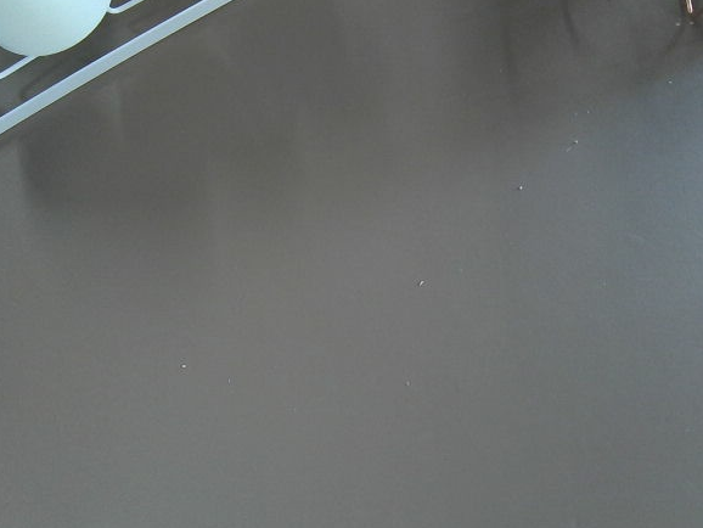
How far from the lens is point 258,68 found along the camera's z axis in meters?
0.374

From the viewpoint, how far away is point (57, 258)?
1.183 feet

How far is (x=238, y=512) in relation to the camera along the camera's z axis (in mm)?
353

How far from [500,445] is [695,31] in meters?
0.308

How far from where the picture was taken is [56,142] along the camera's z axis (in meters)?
0.366

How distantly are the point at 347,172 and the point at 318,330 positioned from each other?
0.105 m

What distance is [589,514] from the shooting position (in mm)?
361

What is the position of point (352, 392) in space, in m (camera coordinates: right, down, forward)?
(0.000, 0.082, 0.361)

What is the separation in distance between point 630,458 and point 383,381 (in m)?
0.167

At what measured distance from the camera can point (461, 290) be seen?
1.208 ft

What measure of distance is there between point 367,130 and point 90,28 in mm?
171

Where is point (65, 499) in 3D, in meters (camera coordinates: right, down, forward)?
(-0.180, 0.148, 0.349)

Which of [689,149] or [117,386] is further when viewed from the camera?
[689,149]

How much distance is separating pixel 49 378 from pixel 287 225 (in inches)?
7.06

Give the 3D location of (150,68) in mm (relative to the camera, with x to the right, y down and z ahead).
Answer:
(-132, -128, 372)

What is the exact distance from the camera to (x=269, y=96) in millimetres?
373

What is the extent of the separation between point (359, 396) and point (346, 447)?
0.033 m

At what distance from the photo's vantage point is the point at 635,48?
38.5cm

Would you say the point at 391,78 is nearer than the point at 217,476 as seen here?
No

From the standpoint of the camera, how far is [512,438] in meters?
0.362
